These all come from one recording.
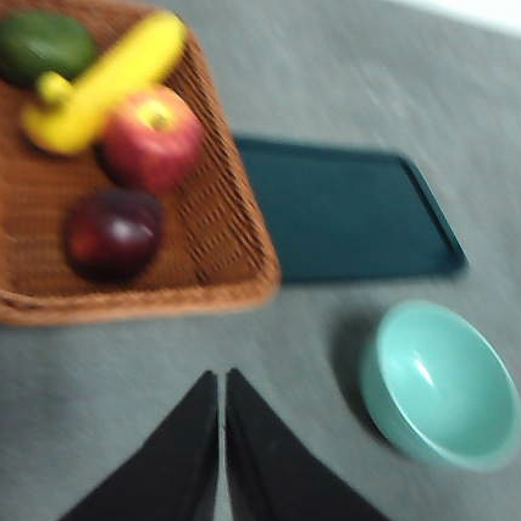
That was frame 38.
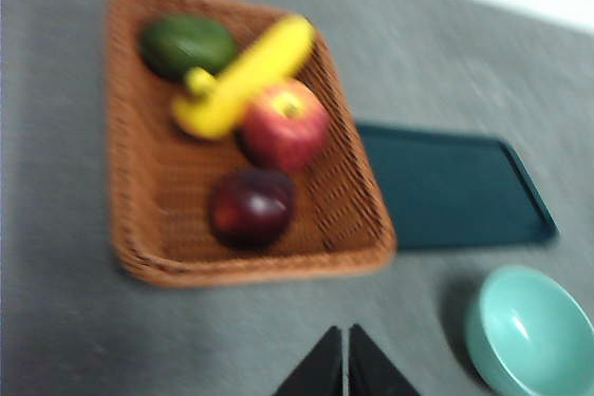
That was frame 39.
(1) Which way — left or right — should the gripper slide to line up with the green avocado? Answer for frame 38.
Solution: left
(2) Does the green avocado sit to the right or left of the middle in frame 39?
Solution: left
